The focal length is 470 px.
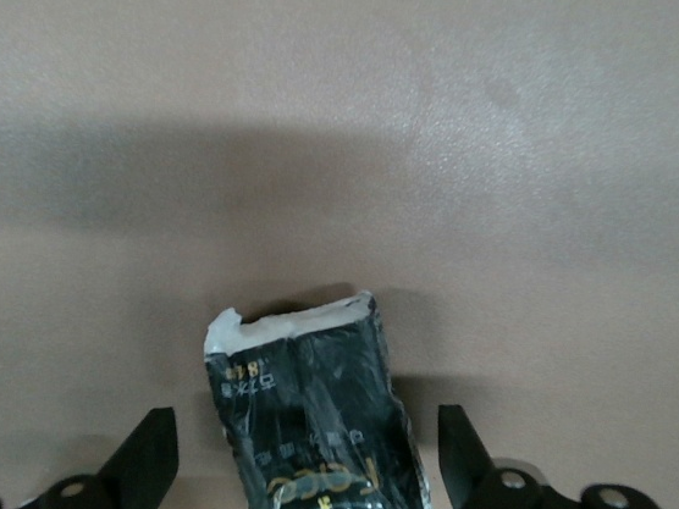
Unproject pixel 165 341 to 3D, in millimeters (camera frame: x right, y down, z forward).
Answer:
(-55, 28, 150)

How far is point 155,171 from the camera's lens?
0.14 m

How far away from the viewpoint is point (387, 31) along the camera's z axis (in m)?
0.13

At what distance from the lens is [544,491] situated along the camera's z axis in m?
0.10

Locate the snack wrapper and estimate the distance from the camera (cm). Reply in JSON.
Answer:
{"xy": [312, 433], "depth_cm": 12.7}

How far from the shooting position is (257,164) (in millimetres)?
138

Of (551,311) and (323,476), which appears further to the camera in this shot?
(551,311)

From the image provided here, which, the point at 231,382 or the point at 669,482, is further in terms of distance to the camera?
the point at 669,482

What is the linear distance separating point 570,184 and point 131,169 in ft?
0.43

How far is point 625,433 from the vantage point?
0.16 m

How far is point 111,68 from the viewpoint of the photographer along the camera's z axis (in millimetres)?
132

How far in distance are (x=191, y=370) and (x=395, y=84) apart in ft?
0.36

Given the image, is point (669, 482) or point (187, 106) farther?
point (669, 482)

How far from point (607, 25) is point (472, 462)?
124mm

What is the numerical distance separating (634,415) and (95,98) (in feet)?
0.64

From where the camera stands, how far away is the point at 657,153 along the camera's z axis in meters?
0.14

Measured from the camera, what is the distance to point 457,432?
131mm

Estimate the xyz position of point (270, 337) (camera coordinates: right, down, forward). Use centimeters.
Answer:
(-1.9, 2.2, 12.8)
